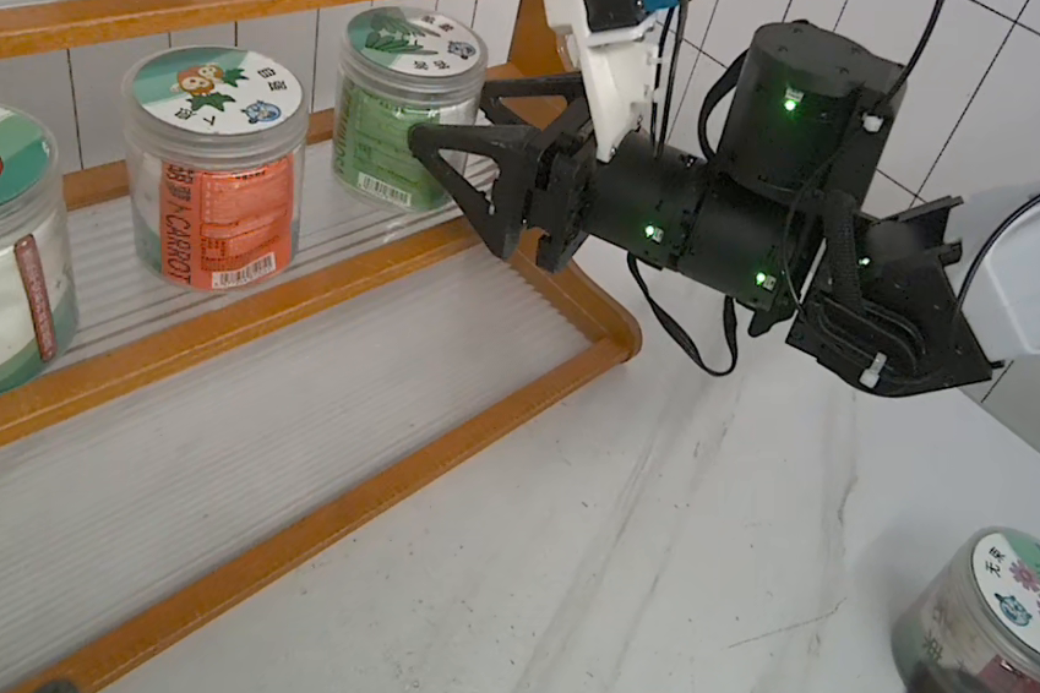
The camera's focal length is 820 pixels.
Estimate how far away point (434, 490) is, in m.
0.52
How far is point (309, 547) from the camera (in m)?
0.47
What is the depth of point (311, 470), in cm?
50.9
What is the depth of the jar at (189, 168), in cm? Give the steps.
Actual size ≈ 7.4 cm
Edge pixels: (129, 168), (300, 168)
Size in the image = 300 - 129 = 171 px
Depth = focal length * actual size / size in the image = 820 * 7.4 / 171 = 35.5 cm
